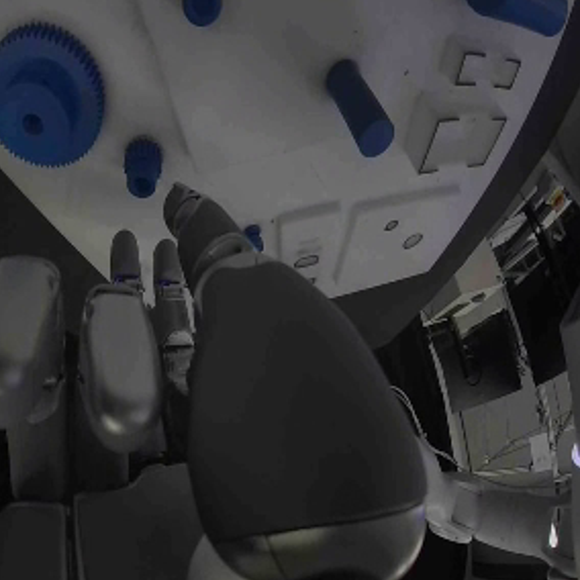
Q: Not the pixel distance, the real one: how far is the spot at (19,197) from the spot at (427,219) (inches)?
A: About 13.5 in
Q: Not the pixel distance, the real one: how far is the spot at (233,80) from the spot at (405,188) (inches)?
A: About 6.7 in
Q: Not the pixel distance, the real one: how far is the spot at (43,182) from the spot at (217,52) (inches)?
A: About 4.8 in
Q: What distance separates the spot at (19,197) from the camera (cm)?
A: About 11.5 cm
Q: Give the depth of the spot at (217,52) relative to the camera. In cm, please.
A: About 9.6 cm
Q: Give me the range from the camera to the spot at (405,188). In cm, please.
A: About 22.7 cm
